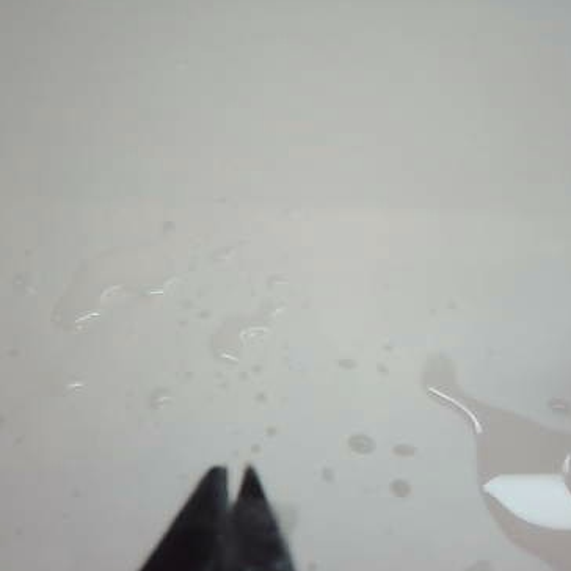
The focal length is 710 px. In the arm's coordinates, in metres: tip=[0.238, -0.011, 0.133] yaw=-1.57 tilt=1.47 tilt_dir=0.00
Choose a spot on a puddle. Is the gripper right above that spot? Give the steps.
Puddle: at (540, 493)
Where the gripper would land: below the picture
Gap right in the picture ≈ 0.090 m
Gap up in the picture ≈ 0.081 m
Picture right, in the arm's axes = (cos(yaw), sin(yaw)) = (cos(-1.57), sin(-1.57)) = (0.001, -1.000)
Picture up, in the arm's axes = (-sin(yaw), cos(yaw)) = (1.000, 0.001)
Move = gap right * picture right + gap up * picture up = 0.090 * (0.001, -1.000) + 0.081 * (1.000, 0.001) = (0.081, -0.090) m
Goal = tip + move = (0.238, -0.011) + (0.081, -0.090) = (0.319, -0.101) m
Distance to move = sqrt(0.081^2 + (-0.090)^2) = 0.121 m
Lined up (within 0.02 m)? 0.121 >= 0.02, so no
